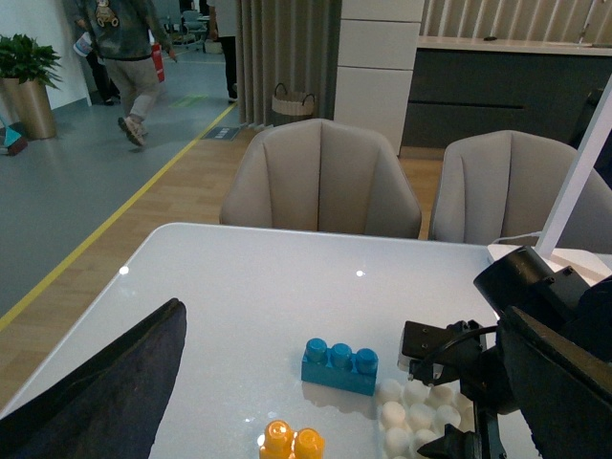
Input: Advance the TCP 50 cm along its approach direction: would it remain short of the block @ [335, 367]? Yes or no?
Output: no
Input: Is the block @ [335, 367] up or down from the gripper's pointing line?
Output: down
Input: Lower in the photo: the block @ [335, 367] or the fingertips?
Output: the block @ [335, 367]
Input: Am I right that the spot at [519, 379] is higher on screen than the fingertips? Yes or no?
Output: no
